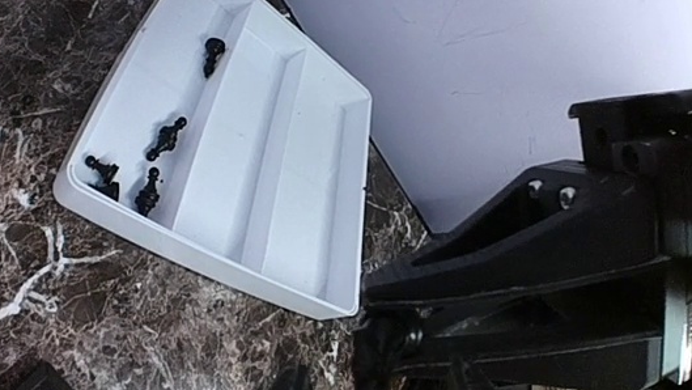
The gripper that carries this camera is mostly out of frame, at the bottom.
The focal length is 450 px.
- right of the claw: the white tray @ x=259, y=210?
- No.
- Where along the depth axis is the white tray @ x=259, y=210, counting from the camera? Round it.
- Its depth is about 37 centimetres.
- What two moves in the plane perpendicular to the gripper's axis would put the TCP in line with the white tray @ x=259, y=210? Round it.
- It's 10 centimetres to the left and 11 centimetres down.
